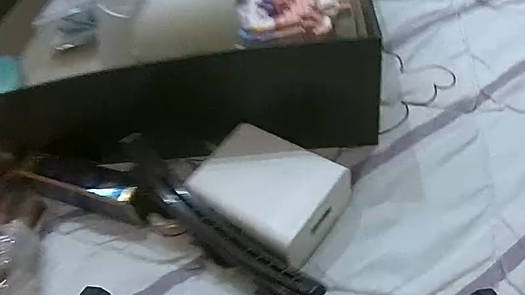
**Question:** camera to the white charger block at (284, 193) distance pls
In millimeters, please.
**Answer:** 143 millimeters

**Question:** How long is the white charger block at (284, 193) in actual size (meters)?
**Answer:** 0.053 meters

